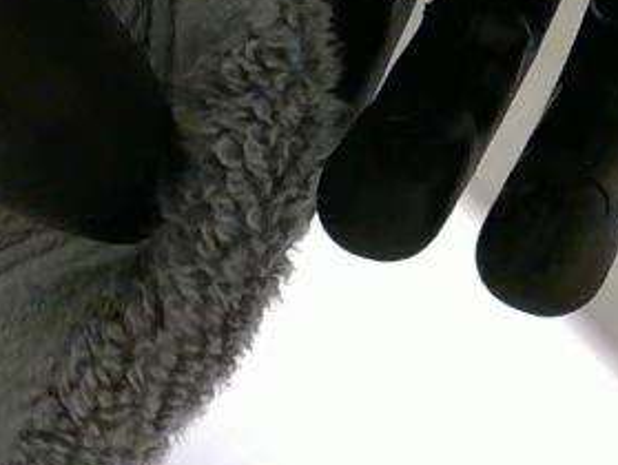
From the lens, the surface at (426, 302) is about 61.6 centimeters away.
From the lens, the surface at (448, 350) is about 59.1 centimeters away.
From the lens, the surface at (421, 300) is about 61.6 centimeters away.
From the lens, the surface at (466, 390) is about 57.2 centimeters away.
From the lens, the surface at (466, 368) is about 58.9 centimeters away.
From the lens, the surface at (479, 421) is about 55.7 centimeters away.
